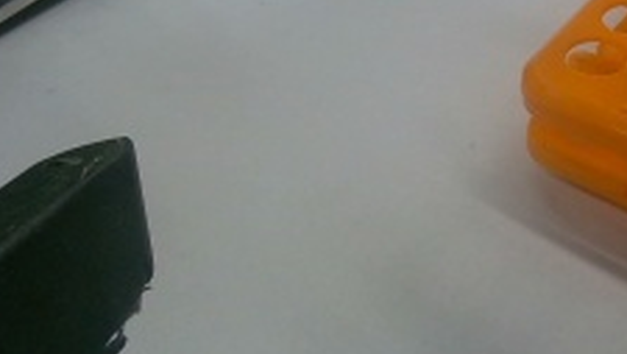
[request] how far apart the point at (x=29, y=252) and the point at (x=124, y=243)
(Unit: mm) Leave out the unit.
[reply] 16
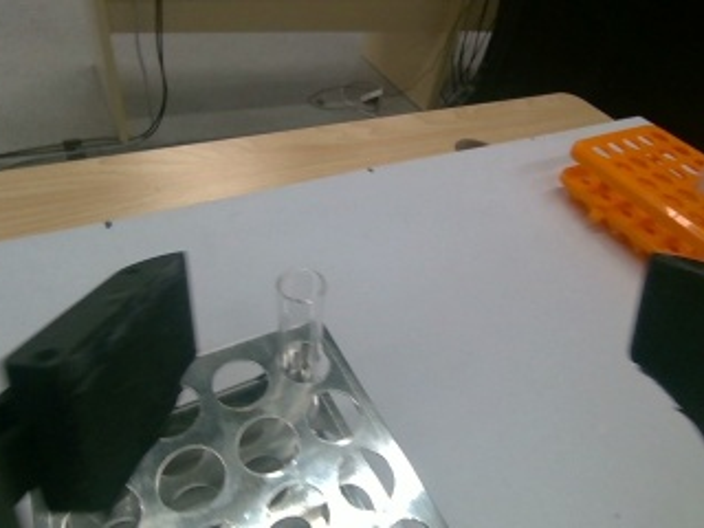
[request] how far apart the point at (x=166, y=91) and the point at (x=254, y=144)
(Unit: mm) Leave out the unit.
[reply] 1415
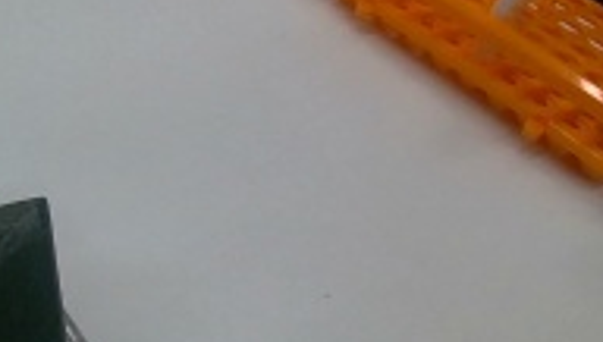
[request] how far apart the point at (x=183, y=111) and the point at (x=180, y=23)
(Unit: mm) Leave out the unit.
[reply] 86
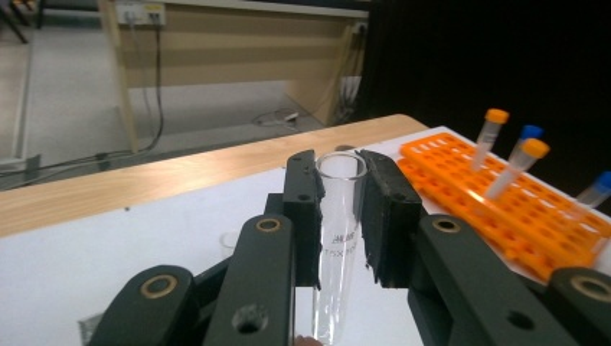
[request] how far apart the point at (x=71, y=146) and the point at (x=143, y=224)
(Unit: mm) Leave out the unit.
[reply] 1545
